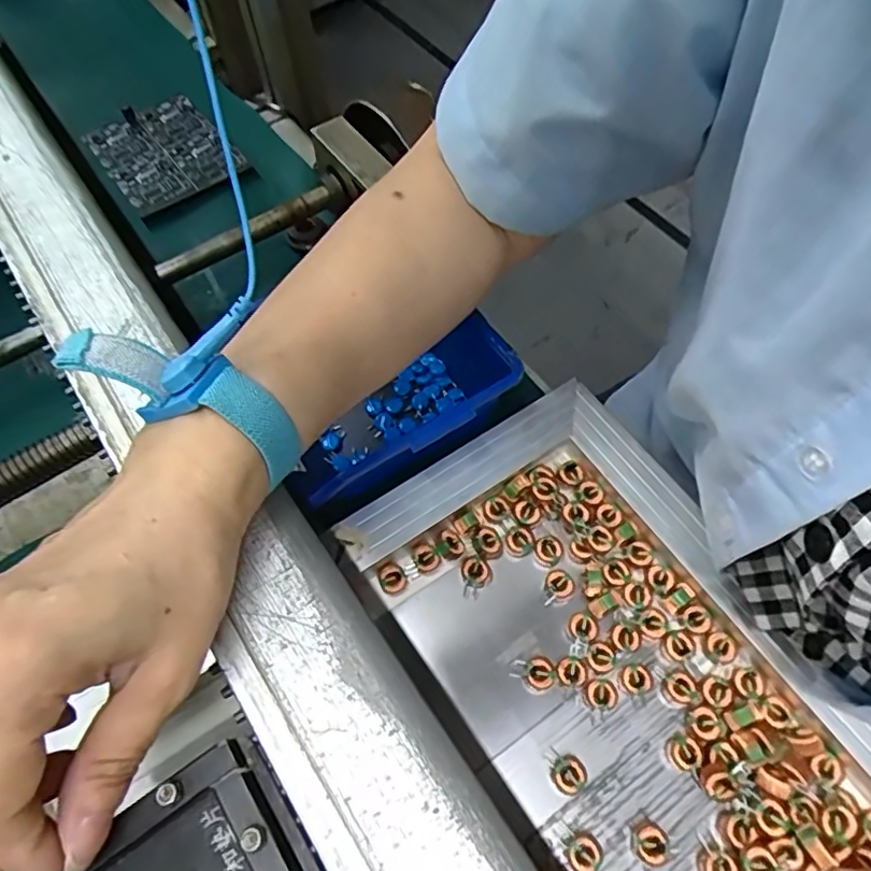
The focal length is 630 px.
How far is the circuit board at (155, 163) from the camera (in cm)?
47.8
